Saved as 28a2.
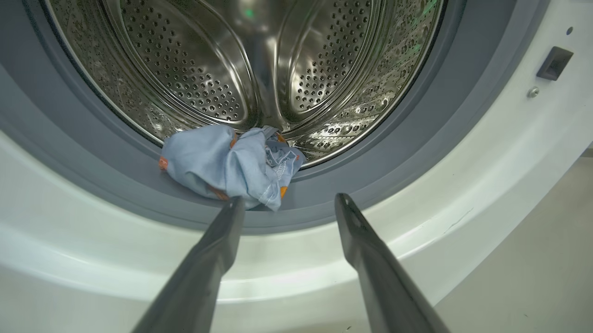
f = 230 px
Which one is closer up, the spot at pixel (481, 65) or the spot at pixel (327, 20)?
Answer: The spot at pixel (481, 65) is in front.
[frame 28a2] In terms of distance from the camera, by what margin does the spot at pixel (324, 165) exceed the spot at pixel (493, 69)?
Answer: by 93 mm
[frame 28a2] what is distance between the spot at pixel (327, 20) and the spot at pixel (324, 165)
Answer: I'd say 333 mm.
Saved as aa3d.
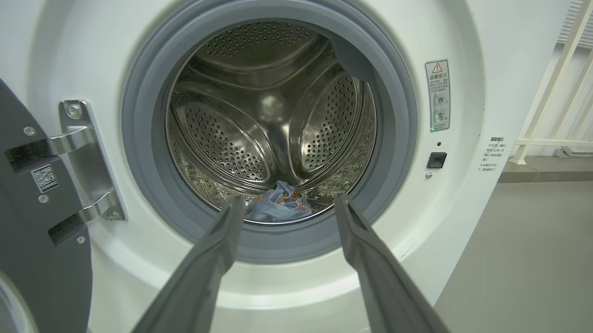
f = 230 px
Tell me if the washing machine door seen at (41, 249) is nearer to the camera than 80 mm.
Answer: nope
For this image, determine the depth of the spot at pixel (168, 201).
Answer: Approximately 269 mm.
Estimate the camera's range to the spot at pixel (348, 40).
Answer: About 218 mm from the camera.
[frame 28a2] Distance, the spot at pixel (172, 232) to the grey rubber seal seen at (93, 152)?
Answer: I'd say 77 mm.
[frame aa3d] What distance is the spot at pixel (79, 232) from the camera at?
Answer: 211 mm, roughly.
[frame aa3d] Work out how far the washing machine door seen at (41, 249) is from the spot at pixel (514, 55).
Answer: Roughly 477 mm in a straight line.
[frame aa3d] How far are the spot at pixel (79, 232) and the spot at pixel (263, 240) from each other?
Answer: Roughly 205 mm.
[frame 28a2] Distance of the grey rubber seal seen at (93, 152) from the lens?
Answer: Depth: 142 mm.
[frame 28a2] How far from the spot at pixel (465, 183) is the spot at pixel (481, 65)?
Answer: Estimated: 112 mm.
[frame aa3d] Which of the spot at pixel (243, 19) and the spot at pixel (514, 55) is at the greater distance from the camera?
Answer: The spot at pixel (514, 55), I'd say.
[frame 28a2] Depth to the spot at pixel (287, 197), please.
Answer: Approximately 200 mm.
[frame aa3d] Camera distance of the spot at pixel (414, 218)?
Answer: 331 mm or so.
